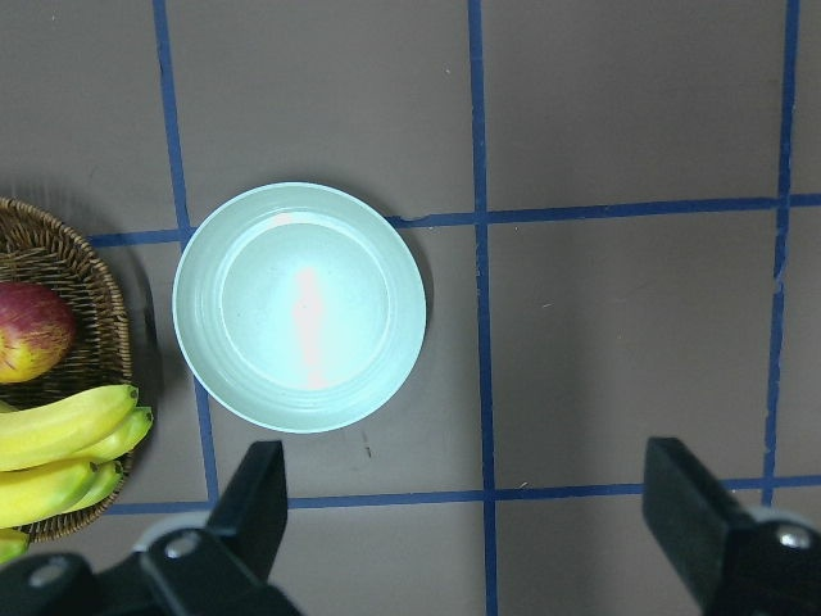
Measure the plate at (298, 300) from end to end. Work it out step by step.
Actual size ≈ 19.7 cm
Edge pixels: (172, 307), (425, 307)
Size in pixels = 425 − 172 = 253 px
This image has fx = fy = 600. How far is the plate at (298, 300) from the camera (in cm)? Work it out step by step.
Distance from the camera = focal length × actual size ÷ size in pixels = 600 × 19.7 ÷ 253 = 46.7 cm
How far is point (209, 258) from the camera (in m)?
0.47
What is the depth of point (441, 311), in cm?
49.1
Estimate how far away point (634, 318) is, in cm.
49.1
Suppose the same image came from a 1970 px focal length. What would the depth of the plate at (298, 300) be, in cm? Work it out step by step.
Distance from the camera = focal length × actual size ÷ size in pixels = 1970 × 19.7 ÷ 253 = 153.4 cm
